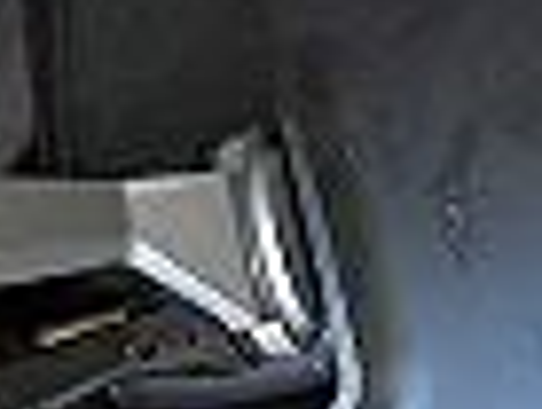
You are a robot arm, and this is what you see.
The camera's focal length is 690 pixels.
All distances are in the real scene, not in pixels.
The Euclidean distance from the point at 310,342 to the point at 349,145 measures 11.7 cm.
The range from the camera to the point at 420,224 is 39.6 cm.
The point at 310,342 has a depth from the camera of 37.7 cm.
The image puts the point at 325,302 at a depth of 38.2 cm.
The distance from the camera to the point at 349,129 minus the distance to the point at 223,161 comes out to 6.1 cm.
Comparing the point at 192,3 and the point at 349,145, the more distant object is the point at 192,3.
